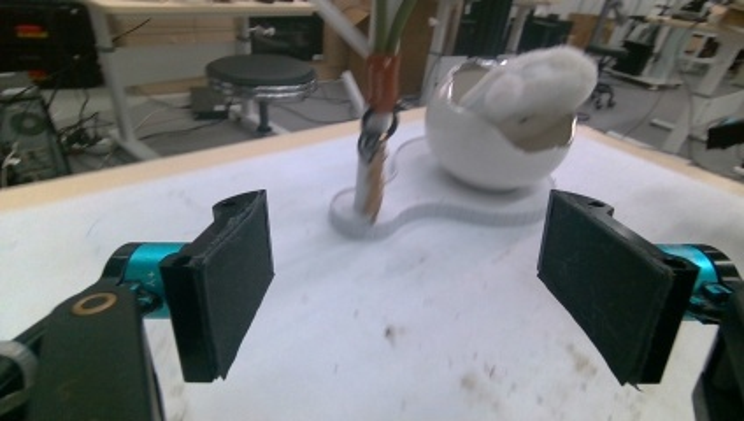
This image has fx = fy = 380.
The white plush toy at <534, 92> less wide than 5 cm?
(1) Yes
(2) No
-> 2
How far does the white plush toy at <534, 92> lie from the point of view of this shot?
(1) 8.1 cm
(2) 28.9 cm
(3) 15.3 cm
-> 2
